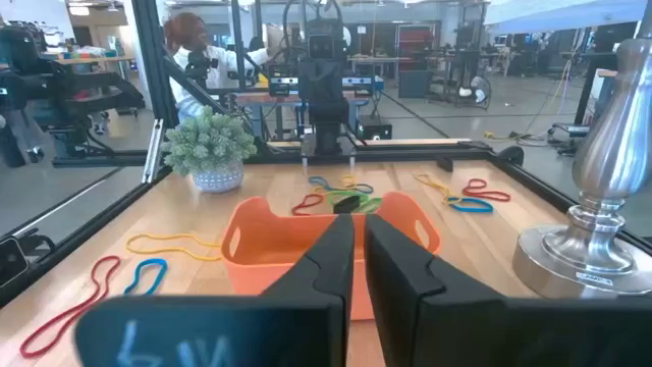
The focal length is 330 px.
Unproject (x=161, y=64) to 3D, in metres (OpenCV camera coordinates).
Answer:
(-0.338, -0.246, 0.680)

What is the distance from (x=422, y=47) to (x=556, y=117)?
6.095 feet

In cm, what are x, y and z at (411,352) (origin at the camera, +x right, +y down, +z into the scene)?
(1.8, 3.5, 6.8)

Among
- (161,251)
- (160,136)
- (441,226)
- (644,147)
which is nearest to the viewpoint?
(644,147)

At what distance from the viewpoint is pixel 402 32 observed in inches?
158.18

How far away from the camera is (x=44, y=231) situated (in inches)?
19.51

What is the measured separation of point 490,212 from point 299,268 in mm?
538

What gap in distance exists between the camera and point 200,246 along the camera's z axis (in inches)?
17.81

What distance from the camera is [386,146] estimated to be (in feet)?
2.678

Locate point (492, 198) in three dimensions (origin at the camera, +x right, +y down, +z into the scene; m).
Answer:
(0.298, 0.026, 0.581)

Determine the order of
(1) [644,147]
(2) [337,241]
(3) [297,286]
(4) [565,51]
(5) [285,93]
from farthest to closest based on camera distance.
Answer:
1. (4) [565,51]
2. (5) [285,93]
3. (1) [644,147]
4. (2) [337,241]
5. (3) [297,286]

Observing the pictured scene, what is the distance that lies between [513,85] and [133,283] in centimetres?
491.2

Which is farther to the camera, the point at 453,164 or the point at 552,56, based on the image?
the point at 552,56

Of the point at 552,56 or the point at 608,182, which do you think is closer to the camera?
the point at 608,182

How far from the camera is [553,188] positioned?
22.49 inches

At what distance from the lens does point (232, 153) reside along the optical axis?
566mm

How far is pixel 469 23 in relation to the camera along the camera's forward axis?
4044 millimetres

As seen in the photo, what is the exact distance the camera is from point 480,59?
4.165m

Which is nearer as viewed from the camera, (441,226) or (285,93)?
(441,226)

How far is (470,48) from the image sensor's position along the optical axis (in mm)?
4129

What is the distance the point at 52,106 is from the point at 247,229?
608 millimetres

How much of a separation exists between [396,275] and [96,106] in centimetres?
89.0

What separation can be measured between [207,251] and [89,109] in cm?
54.9
